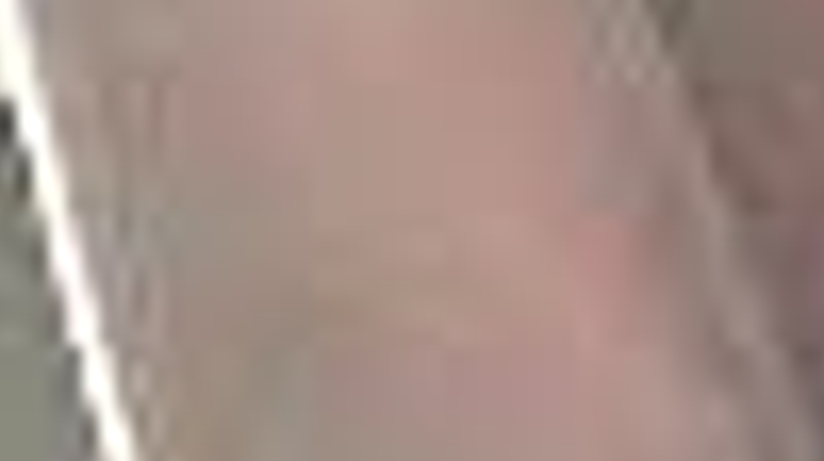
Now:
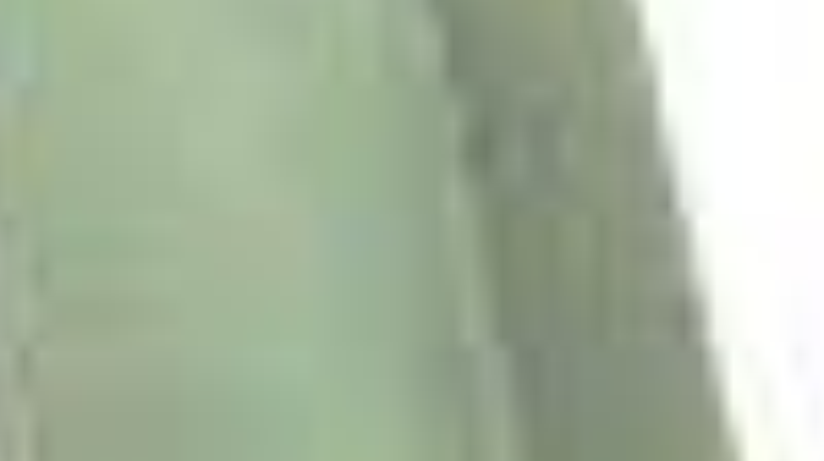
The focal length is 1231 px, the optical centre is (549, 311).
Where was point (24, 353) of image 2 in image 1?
[148, 238]
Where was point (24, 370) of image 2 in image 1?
[151, 256]
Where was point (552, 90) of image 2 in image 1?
out of view
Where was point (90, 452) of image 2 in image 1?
[258, 359]
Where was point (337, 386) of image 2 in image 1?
[538, 251]
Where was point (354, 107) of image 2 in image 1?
out of view
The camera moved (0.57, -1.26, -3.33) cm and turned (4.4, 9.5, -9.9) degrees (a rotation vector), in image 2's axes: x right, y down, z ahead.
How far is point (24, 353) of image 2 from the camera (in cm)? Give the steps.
In image 1: (148, 238)
Lens distortion: too large to triangulate
Depth: about 17.7 cm
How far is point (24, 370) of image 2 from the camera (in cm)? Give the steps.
In image 1: (151, 256)
Lens distortion: too large to triangulate
Depth: about 17.6 cm
